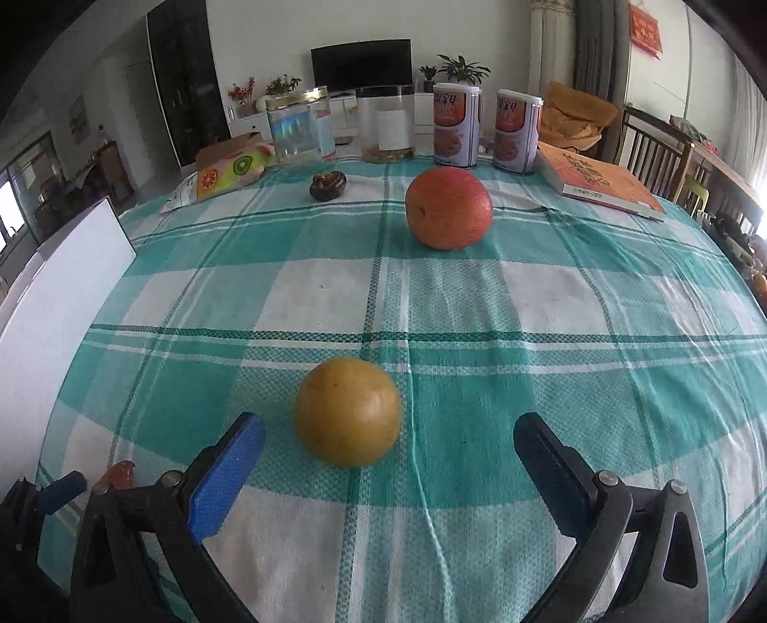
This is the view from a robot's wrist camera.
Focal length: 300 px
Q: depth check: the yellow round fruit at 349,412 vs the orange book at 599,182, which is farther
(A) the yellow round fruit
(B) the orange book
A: (B) the orange book
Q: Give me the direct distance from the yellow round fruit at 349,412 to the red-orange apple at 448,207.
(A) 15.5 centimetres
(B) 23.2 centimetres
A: (A) 15.5 centimetres
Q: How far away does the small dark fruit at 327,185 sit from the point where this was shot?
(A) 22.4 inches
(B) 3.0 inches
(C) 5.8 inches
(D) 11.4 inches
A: (D) 11.4 inches
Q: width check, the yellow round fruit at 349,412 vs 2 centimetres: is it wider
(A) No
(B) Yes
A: (B) Yes
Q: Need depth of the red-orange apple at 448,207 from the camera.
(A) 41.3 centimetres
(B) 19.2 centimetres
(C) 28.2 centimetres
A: (B) 19.2 centimetres
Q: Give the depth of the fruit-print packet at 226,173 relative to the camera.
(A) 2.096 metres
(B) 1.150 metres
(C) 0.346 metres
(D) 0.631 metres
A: (C) 0.346 metres
